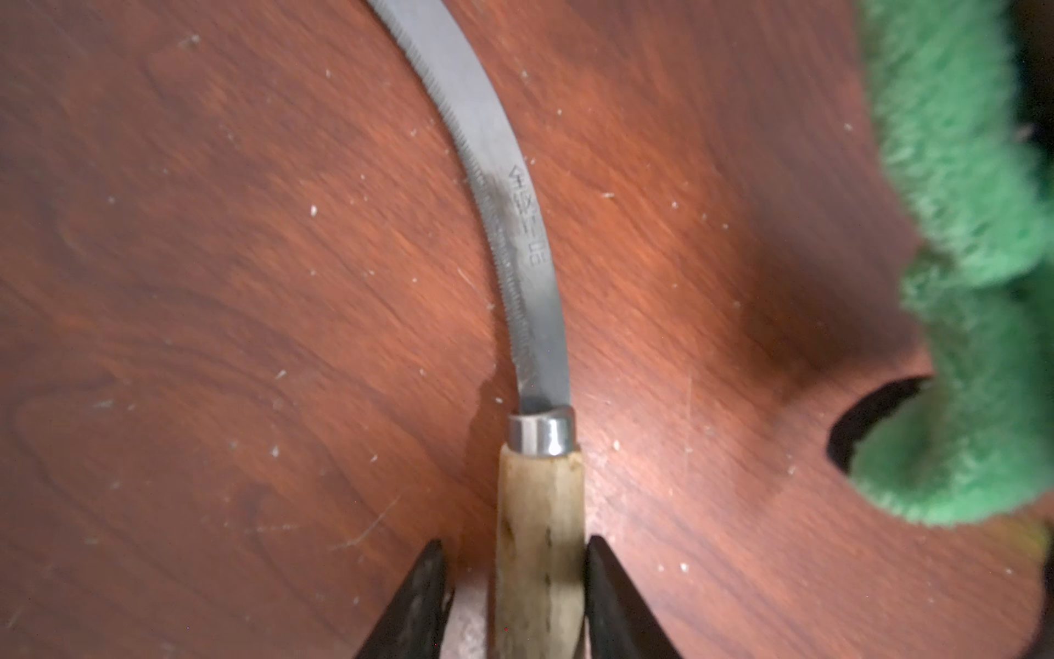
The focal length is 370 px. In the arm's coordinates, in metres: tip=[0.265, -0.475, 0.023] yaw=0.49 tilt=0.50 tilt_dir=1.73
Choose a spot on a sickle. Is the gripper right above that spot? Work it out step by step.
Sickle: pixel (517, 240)
Where the gripper would land: (519, 549)
Gap right in the image ≈ -0.001 m
Gap up in the image ≈ 0.073 m
Image right, in the arm's axes = (cos(yaw), sin(yaw)) = (cos(0.49), sin(0.49)) = (0.882, 0.471)
Image up, in the arm's axes = (-sin(yaw), cos(yaw)) = (-0.471, 0.882)
Move = gap right * image right + gap up * image up = -0.001 * (0.882, 0.471) + 0.073 * (-0.471, 0.882) = (-0.035, 0.064) m
Goal = tip + move = (0.265, -0.475) + (-0.035, 0.064) = (0.230, -0.411) m
Length of the move = sqrt((-0.035)^2 + 0.064^2) = 0.073 m
Lined up (within 0.02 m)? 0.073 >= 0.02, so no
